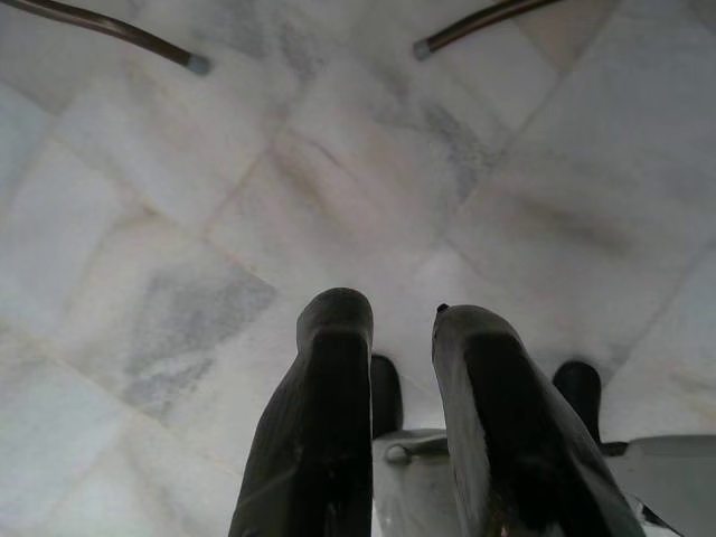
Point [642, 331] appears at a camera distance of 64.4cm.
From the lens, point [412, 312] is about 64.1cm away.
As the crow flies, point [134, 235] to point [208, 366] is 21.7cm.
